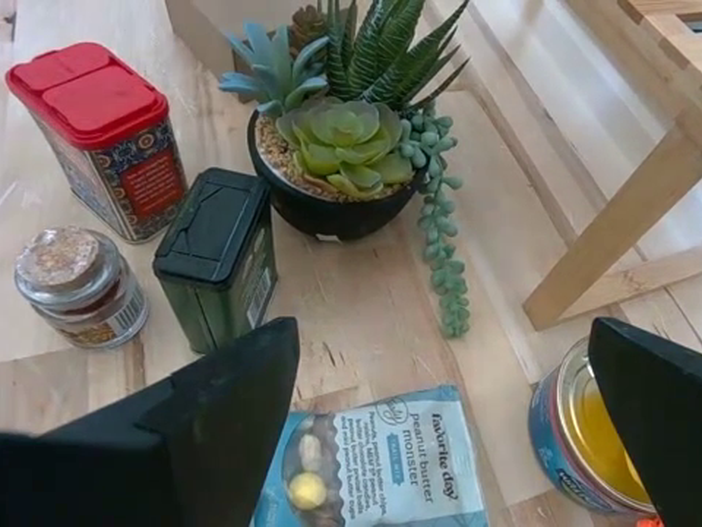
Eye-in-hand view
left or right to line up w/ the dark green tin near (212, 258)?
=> Left, as far as I can tell.
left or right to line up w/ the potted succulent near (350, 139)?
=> Left, as far as I can tell.
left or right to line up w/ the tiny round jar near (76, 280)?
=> Left, as far as I can tell.
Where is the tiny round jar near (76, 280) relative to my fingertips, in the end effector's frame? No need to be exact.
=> Move 0.15 meters left, 0.02 meters down and 0.09 meters forward.
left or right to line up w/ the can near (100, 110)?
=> Left, as far as I can tell.
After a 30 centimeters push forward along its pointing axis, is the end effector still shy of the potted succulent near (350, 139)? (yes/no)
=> No
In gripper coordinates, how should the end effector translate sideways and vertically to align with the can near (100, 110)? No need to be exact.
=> The in-plane displacement from the gripper axis to the can near (100, 110) amounts to 0.15 meters left and 0.05 meters up.
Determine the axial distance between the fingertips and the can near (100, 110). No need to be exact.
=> Roughly 0.13 meters ahead of the tips.
